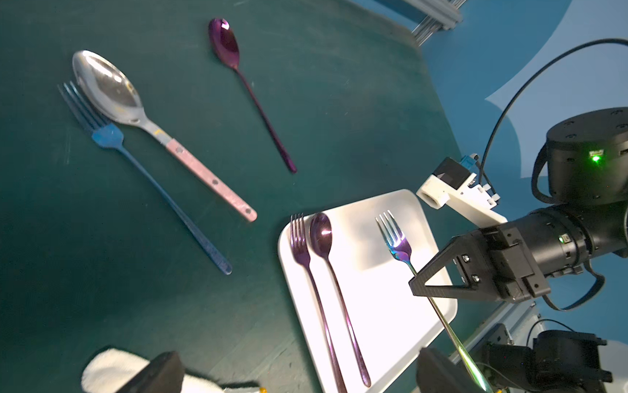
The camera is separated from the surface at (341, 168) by 392 millimeters.
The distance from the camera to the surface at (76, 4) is 247 millimeters.
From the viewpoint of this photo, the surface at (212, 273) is 237 millimeters away.
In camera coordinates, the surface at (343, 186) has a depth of 381 millimeters.
